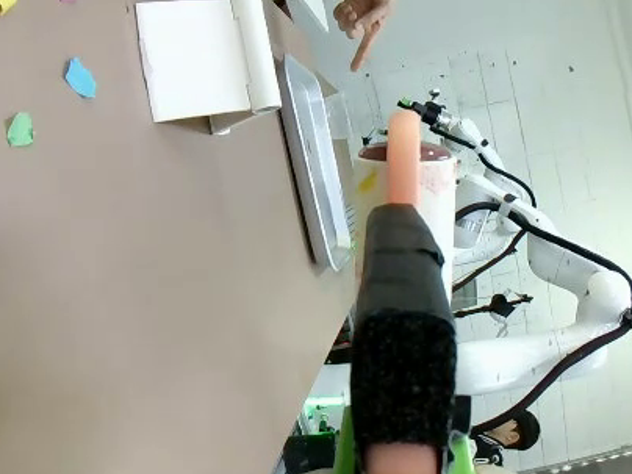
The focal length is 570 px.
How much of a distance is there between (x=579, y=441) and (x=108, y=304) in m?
4.555

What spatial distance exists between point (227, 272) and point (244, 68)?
19.0 cm

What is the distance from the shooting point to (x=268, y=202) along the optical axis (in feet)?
2.344

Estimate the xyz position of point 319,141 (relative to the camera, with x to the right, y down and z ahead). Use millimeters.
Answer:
(7, -192, 1130)

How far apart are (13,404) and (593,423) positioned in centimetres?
457.7

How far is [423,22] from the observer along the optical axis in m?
3.833

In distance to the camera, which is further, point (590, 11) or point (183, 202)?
point (590, 11)

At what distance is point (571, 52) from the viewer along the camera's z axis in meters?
3.574

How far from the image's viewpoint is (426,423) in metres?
0.090

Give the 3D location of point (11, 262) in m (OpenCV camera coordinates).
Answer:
(-0.149, 0.011, 0.250)

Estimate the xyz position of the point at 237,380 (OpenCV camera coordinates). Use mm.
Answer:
(-73, 130, 502)

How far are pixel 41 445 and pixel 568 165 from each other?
4.012 metres

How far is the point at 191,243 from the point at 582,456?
453.0 centimetres

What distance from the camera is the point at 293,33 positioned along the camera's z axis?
3.645ft

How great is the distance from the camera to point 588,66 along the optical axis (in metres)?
3.549

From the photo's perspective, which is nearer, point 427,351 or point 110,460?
point 427,351

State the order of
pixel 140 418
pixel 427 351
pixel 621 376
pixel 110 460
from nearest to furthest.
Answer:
pixel 427 351, pixel 110 460, pixel 140 418, pixel 621 376

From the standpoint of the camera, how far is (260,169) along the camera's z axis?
70.3 cm

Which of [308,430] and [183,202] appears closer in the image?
[183,202]

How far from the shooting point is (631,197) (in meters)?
3.595

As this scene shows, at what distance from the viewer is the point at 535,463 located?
13.429 feet

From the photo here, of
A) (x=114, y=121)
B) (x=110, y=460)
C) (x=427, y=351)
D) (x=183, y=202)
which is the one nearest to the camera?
(x=427, y=351)

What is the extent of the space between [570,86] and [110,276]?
394.6 centimetres
